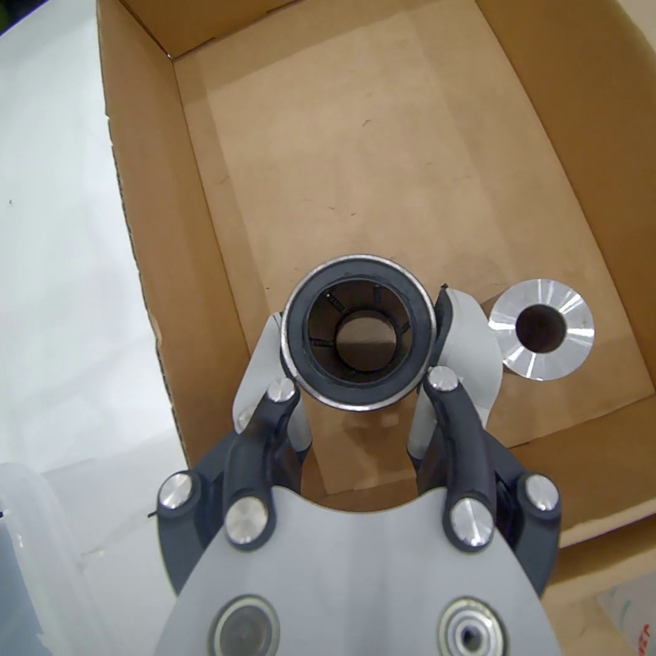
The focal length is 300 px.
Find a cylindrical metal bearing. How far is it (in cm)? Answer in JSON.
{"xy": [359, 320], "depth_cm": 15.9}
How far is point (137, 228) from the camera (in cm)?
11.9
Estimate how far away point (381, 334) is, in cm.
15.8
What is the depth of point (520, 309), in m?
0.108
